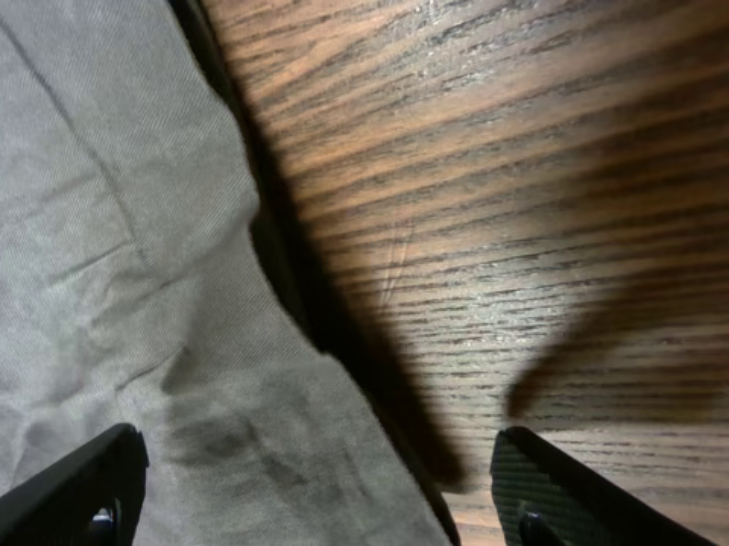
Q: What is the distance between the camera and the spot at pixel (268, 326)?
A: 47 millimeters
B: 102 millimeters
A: B
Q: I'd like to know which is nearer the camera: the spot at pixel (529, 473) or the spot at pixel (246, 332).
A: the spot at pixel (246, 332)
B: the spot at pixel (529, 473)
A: B
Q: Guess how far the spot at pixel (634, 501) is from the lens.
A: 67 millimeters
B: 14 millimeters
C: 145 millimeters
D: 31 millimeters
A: A
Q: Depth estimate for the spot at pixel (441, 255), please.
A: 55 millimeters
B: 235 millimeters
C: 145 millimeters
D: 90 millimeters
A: D
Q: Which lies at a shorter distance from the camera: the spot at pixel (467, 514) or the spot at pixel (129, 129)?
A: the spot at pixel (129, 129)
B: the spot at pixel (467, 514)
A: A
